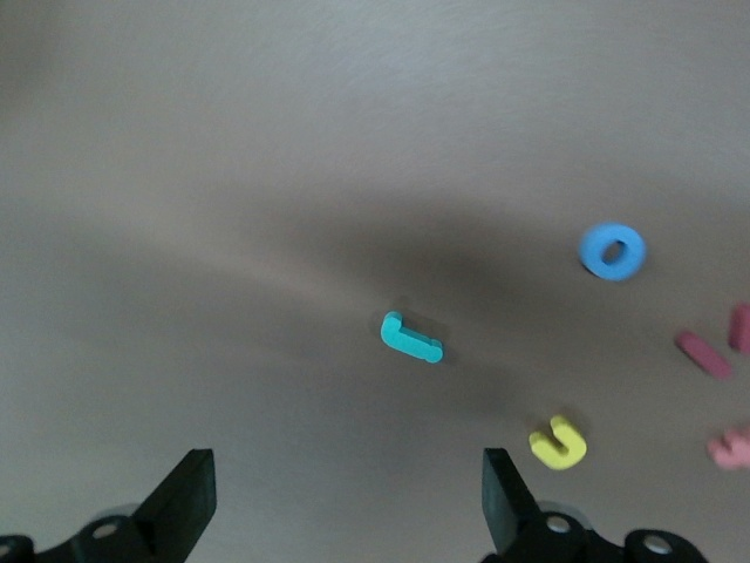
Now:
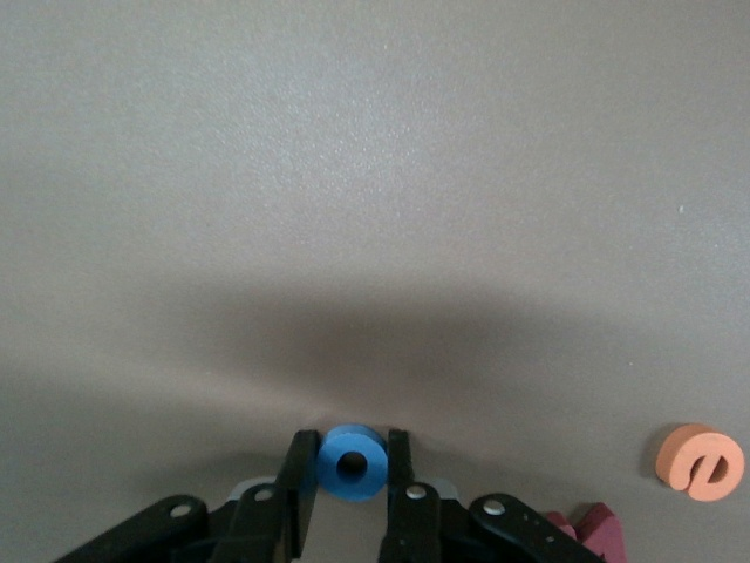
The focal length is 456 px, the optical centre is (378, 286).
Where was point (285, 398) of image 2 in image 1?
[554, 187]
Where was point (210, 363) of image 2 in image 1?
[501, 152]
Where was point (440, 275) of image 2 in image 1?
[707, 91]
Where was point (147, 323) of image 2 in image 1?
[458, 114]
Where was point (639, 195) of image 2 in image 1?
out of view
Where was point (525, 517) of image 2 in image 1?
on the gripper
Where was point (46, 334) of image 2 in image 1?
[377, 118]
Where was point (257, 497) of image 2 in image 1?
on the gripper
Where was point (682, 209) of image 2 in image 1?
out of view
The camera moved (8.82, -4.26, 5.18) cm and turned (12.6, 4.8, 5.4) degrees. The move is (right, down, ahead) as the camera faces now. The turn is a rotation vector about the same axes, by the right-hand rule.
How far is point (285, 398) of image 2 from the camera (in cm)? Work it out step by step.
Match in image 1: (554, 187)
Lens distortion: small
With the camera's turn undone = (554, 187) rotated by (-12.6, -4.8, -5.4) degrees = (503, 277)
Disparity in x = 503 - 285 = 218 px
Pixels from centre = 503 - 378 = 125 px
Depth = (focal length * move right - pixels from centre * move ahead) / disparity = (456 * 8.82 - 125 * 5.18) / 218 = (4021.92 - 647.5) / 218 = 3374.42 / 218 = 15.5 cm
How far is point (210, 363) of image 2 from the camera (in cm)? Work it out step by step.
Match in image 1: (501, 152)
Lens distortion: small
With the camera's turn undone = (501, 152) rotated by (-12.6, -4.8, -5.4) degrees = (449, 249)
Disparity in x = 449 - 210 = 239 px
Pixels from centre = 449 - 378 = 71 px
Depth = (focal length * move right - pixels from centre * move ahead) / disparity = (456 * 8.82 - 71 * 5.18) / 239 = (4021.92 - 367.78) / 239 = 3654.14 / 239 = 15.3 cm
